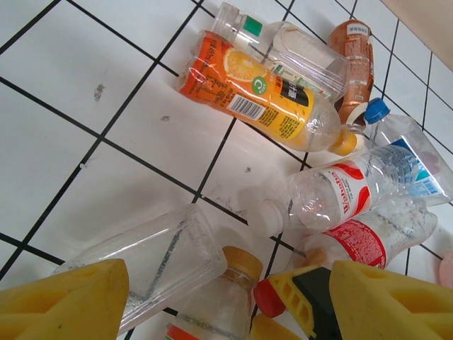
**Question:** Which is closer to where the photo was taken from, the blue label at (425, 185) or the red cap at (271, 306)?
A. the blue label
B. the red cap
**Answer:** B. the red cap

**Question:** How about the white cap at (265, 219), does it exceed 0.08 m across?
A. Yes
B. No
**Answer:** B. No

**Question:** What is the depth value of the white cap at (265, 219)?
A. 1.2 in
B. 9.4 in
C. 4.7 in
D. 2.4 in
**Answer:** B. 9.4 in

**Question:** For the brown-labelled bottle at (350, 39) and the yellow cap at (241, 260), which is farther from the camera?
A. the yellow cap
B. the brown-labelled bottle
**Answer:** B. the brown-labelled bottle

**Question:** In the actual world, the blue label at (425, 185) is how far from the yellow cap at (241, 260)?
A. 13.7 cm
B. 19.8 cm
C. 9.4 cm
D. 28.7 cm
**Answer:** D. 28.7 cm

